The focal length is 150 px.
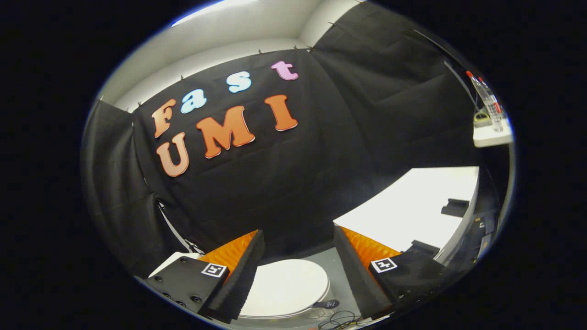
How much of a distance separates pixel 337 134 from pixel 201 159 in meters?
1.13

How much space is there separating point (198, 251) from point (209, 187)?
1.01m

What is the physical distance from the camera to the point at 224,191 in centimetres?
104.6

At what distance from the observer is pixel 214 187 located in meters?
1.02

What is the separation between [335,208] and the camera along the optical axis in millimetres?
1275

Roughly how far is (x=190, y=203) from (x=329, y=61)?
1.99 m

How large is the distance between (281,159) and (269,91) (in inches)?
26.43

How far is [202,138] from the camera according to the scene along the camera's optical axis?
958 mm

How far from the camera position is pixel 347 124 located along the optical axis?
1184mm

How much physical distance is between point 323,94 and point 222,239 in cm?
183.7

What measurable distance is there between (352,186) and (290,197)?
568 mm

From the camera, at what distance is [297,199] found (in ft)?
3.91

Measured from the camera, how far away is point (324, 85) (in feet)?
3.77

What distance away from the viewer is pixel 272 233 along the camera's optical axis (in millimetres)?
1202

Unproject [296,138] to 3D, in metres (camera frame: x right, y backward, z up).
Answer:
(-0.013, -1.130, 0.262)

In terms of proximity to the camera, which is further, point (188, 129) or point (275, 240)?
point (275, 240)

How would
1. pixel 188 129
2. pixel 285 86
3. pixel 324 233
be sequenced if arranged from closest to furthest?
1. pixel 188 129
2. pixel 285 86
3. pixel 324 233

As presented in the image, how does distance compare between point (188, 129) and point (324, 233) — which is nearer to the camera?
point (188, 129)

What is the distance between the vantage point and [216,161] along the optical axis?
100.5cm

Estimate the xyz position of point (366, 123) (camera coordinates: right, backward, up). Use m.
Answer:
(0.569, -1.073, 0.426)

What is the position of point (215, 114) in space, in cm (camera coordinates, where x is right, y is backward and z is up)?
(-65.3, -96.4, 48.4)

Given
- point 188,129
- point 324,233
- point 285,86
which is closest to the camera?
point 188,129

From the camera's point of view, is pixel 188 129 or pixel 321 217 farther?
pixel 321 217
